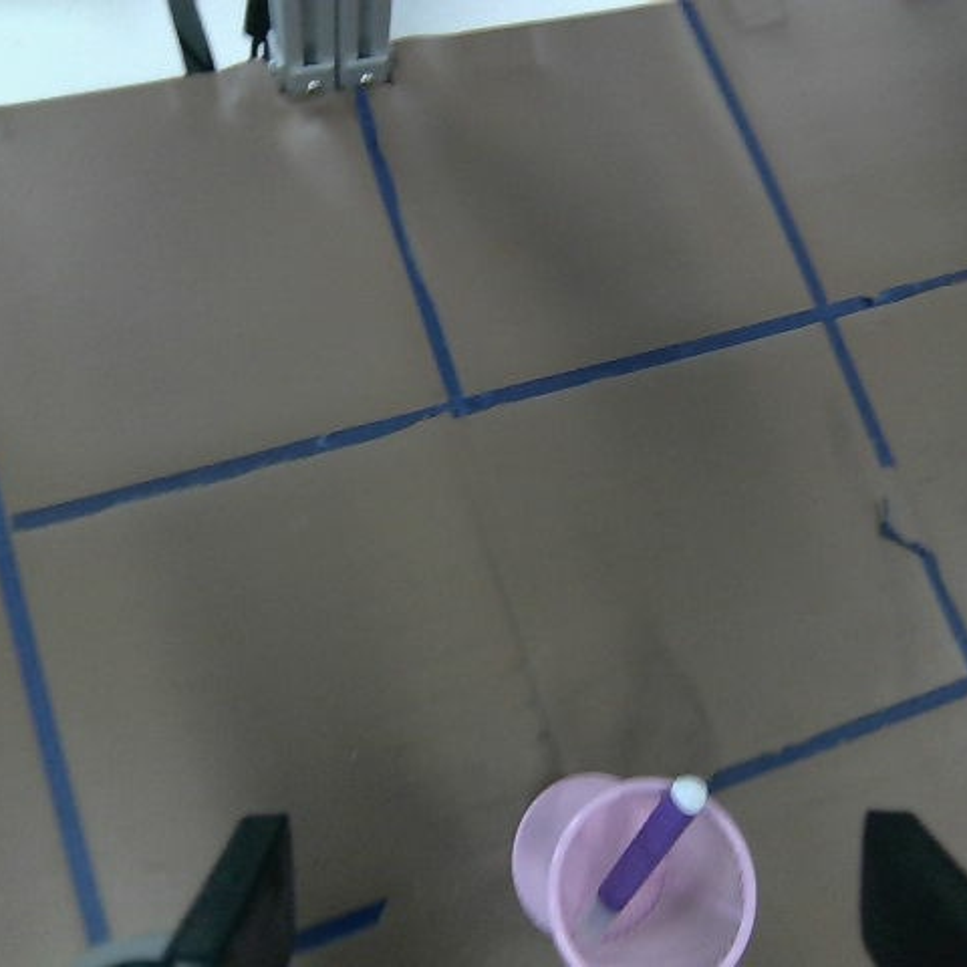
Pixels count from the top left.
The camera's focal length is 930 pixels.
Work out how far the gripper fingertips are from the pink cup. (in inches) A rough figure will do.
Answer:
Approx. 13 inches
